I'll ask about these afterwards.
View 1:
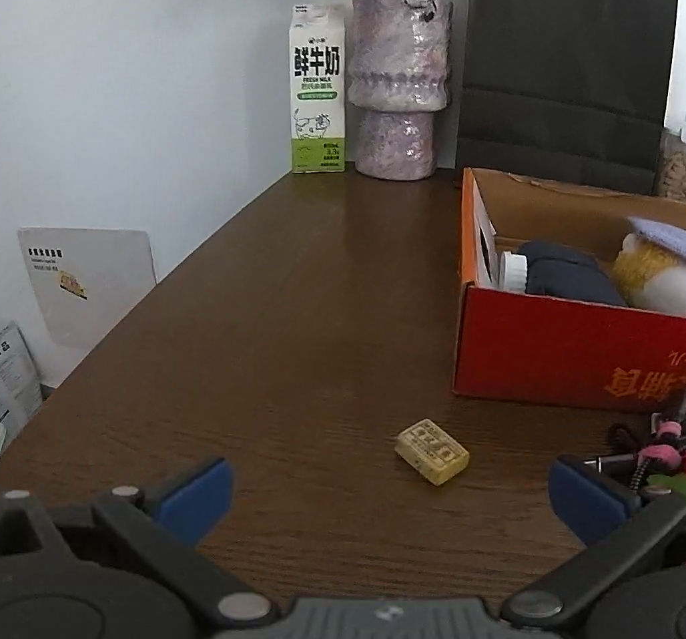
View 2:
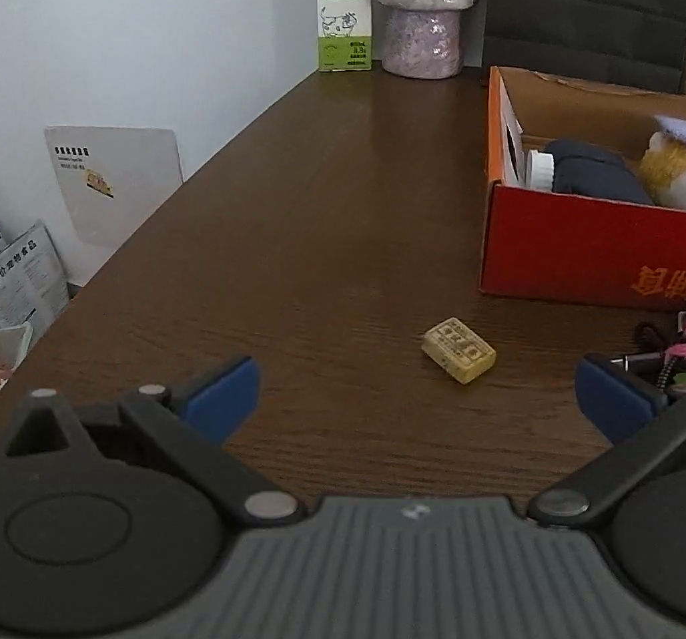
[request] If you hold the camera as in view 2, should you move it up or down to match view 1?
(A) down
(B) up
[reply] (B)
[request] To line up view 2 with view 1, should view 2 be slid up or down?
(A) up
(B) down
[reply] (B)
